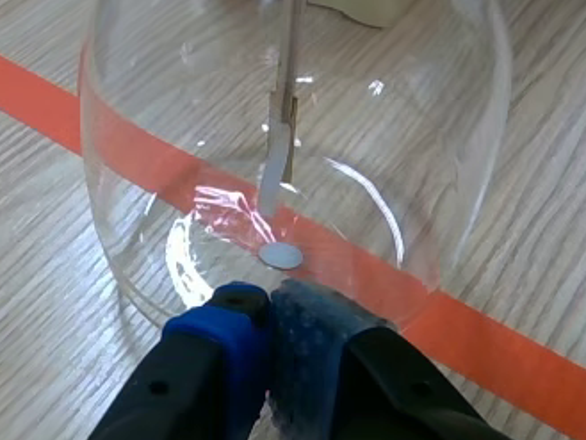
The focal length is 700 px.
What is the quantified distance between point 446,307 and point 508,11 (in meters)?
0.137

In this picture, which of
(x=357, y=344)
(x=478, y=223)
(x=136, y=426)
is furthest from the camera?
(x=478, y=223)

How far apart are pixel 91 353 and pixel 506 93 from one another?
0.165 meters

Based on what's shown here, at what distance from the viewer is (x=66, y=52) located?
0.820ft

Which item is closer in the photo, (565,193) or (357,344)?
(357,344)

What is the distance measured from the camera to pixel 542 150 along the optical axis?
9.21 inches

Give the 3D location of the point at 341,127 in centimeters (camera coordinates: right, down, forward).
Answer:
(1.6, -3.2, 25.6)

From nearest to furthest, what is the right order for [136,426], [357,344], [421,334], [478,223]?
[136,426], [357,344], [421,334], [478,223]

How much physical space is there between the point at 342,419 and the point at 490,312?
85mm

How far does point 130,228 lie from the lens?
208mm

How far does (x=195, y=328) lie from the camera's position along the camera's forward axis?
4.86 inches

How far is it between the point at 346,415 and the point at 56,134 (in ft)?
0.488

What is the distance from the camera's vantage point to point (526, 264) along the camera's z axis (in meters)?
0.204

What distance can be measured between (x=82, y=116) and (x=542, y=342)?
152 millimetres

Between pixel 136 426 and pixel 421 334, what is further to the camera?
pixel 421 334

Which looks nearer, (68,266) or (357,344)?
(357,344)

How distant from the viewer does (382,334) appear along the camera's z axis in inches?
4.79

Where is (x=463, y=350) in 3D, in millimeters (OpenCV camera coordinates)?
(44, 34, 185)

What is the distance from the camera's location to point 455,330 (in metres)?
0.189

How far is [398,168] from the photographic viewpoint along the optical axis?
24.8 centimetres

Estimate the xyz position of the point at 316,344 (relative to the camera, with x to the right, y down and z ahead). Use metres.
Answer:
(0.004, 0.023, 0.126)

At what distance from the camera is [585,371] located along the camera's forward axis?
18.3 centimetres

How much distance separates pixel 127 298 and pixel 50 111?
77mm
